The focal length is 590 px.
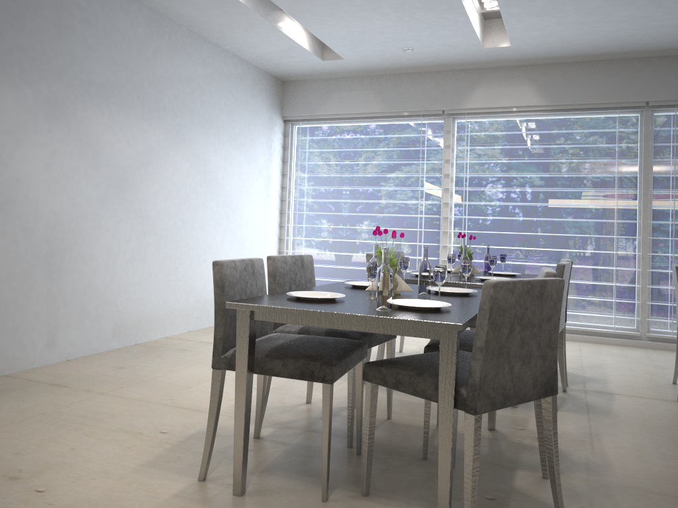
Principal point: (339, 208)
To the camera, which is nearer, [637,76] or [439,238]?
[637,76]

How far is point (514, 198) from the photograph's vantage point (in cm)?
558

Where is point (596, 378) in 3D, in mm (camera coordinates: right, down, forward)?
(1666, 1102, 3791)

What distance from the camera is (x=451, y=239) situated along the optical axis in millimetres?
5753

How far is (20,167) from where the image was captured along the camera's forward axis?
3371mm

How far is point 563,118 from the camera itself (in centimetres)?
545

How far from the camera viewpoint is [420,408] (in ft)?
9.76

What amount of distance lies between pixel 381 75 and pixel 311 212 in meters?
1.61

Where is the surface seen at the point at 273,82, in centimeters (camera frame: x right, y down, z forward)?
(-69, -133, 618)

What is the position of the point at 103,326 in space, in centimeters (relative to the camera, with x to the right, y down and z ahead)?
(-161, 81, 400)

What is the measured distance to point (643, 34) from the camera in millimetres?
4522

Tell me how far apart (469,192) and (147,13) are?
330 centimetres

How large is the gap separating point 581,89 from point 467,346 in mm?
3757

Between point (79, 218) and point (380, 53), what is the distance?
2.92m

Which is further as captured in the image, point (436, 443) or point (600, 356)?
point (600, 356)

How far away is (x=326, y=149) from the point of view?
20.8ft

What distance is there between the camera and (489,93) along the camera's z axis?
18.2ft

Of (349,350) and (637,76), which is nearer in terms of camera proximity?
(349,350)

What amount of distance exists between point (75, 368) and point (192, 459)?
65.2 inches

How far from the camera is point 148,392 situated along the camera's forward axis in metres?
3.07

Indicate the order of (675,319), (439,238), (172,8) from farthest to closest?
(439,238) → (675,319) → (172,8)

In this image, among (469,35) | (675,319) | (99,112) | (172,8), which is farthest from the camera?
(675,319)

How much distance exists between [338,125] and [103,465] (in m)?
4.63
